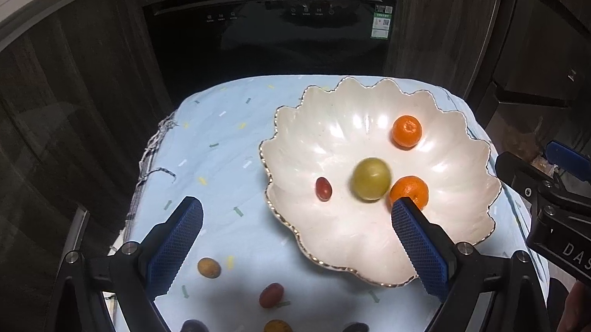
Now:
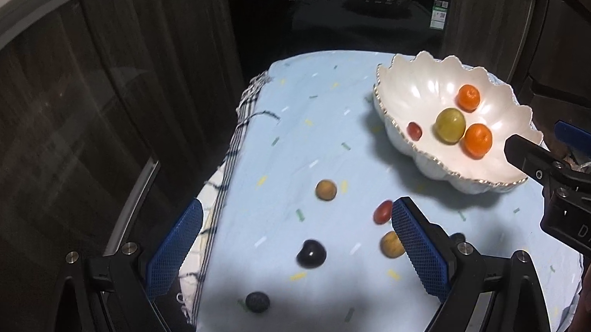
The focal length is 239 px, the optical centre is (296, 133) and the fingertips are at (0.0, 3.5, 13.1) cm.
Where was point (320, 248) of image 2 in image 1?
[202, 328]
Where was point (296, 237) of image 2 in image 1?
[179, 315]
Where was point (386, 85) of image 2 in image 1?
[291, 130]
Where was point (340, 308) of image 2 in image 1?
out of view
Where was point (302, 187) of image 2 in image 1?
[187, 261]
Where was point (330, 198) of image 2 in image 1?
[214, 276]
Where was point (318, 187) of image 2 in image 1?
[199, 265]
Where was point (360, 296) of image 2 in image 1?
out of view
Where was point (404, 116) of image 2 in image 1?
[315, 166]
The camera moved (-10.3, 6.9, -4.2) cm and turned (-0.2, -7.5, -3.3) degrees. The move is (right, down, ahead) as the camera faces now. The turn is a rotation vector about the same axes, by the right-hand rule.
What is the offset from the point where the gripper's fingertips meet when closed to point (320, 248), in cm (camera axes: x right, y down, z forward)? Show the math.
Same point in image 1: (202, 328)
Lens distortion: too large to triangulate
Depth by eye ≈ 20.0 cm
Right of the camera ≈ 2.2 cm
Down from the camera ≈ 10.5 cm
From the fingertips = (right, down, depth) − fingertips = (2.2, 10.5, 20.0) − (0.0, 3.5, 13.1) = (2.2, 7.0, 6.9) cm
Between the fingers? no
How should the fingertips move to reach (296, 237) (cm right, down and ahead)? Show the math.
Same point in image 1: (179, 315)
Lens distortion: too large to triangulate
Depth by eye ≈ 22.6 cm
Right of the camera ≈ 0.0 cm
Down from the camera ≈ 10.6 cm
From the fingertips = (right, down, depth) − fingertips = (0.0, 10.6, 22.6) − (0.0, 3.5, 13.1) = (0.0, 7.1, 9.5) cm
Between the fingers? no
